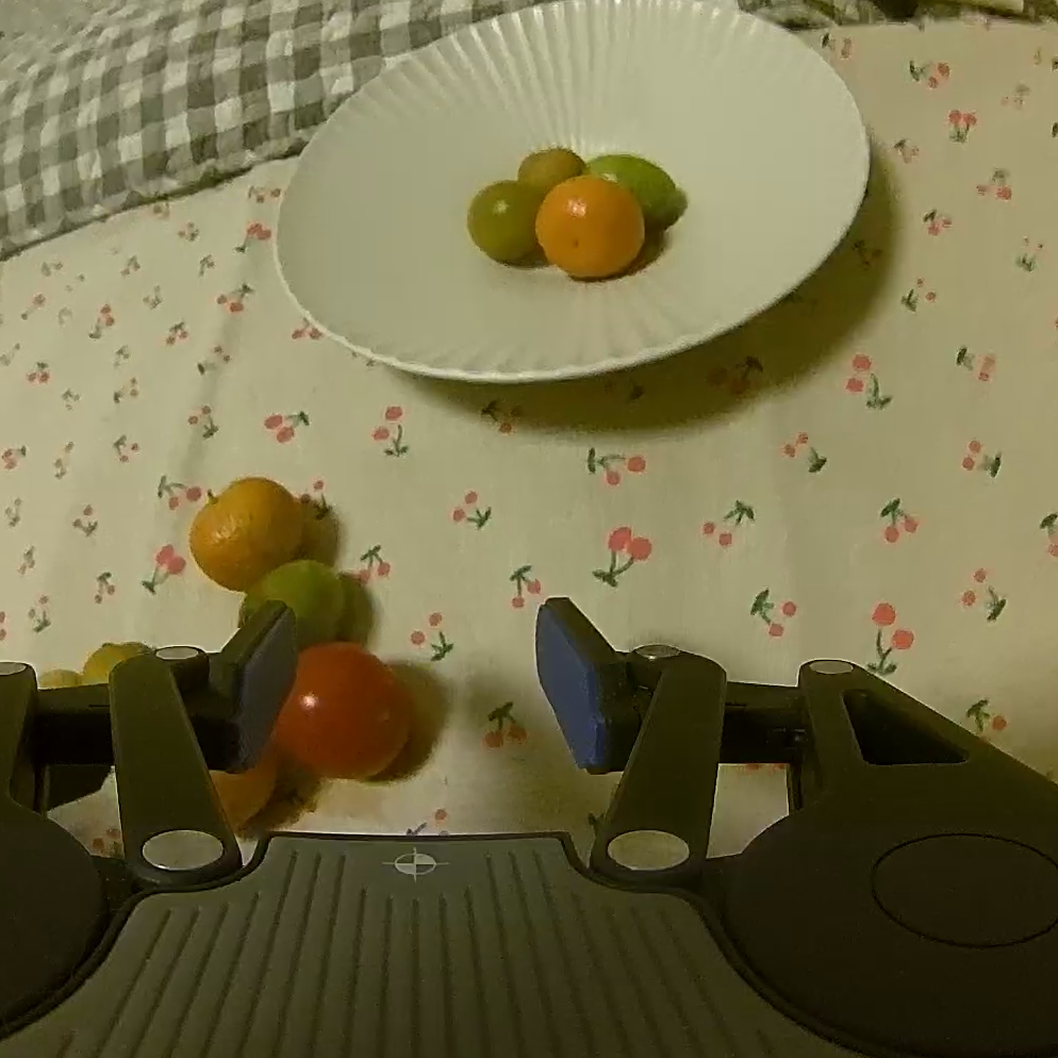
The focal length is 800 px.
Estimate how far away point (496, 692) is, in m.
0.201
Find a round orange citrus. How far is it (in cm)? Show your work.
Position in the image: (590, 227)
Opposite edges: (535, 226), (644, 226)
Size in pixels = 644 - 535 = 109 px
Physical size ≈ 3.6 cm
Depth = focal length · physical size / size in pixels = 800 · 3.6 / 109 = 26.4 cm
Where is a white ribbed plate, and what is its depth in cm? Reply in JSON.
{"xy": [696, 87], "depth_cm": 27.9}
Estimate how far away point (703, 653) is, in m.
0.187
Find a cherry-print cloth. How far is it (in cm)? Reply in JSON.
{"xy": [980, 466], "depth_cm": 18.2}
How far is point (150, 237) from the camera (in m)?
0.389
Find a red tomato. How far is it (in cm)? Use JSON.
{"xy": [342, 722], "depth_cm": 18.4}
